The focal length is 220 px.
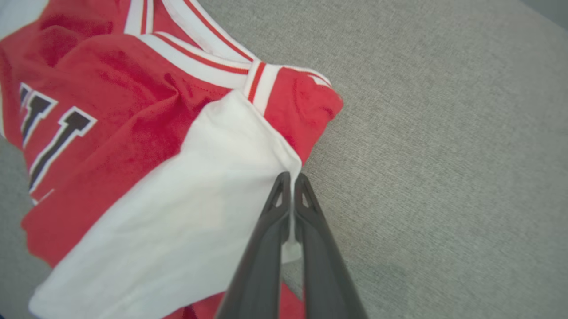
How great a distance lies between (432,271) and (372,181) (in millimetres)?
72

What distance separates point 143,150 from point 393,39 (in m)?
0.187

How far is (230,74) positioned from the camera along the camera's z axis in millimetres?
134

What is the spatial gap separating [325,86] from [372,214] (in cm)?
8.8

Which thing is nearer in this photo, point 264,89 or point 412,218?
point 264,89

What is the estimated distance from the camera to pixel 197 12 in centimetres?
14.7

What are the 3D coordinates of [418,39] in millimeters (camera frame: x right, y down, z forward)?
(102, -91, 162)

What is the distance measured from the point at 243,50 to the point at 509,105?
0.200 metres

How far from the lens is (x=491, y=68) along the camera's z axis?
16.1 centimetres

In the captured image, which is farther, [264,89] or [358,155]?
[358,155]

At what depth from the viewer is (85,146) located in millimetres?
120

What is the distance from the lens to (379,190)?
0.477ft

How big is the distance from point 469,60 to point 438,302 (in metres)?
0.177

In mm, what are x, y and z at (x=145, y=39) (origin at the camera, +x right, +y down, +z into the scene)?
(-85, -74, 131)

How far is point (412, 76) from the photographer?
6.16 inches

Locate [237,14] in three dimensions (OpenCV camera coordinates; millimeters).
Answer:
(-34, -106, 158)

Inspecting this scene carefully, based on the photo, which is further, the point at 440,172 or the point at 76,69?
the point at 440,172

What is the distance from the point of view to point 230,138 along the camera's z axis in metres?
0.118

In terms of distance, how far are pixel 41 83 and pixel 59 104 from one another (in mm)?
18

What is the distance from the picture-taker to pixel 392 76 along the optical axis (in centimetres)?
15.6

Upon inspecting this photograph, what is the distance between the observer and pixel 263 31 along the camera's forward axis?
157 mm
